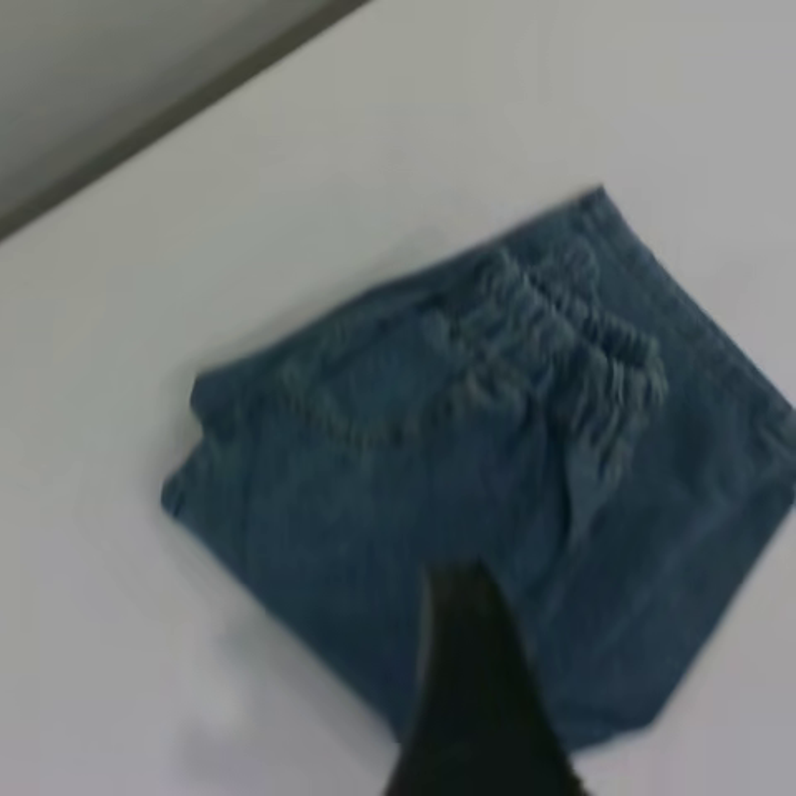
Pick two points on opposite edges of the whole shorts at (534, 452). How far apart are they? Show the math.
Real size ≈ 29.0 cm
Edges: (312, 647), (699, 309)
Size in the image = √((699 − 312)² + (647 − 309)²) = 514 px
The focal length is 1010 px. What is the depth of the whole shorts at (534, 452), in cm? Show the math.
Depth = focal length × real size / size in the image = 1010 × 29.0 / 514 = 57.0 cm
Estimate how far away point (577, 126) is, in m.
0.620
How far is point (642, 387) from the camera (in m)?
0.557
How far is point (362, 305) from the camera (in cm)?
58.9
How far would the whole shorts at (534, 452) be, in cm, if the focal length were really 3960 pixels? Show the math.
Depth = focal length × real size / size in the image = 3960 × 29.0 / 514 = 223.4 cm
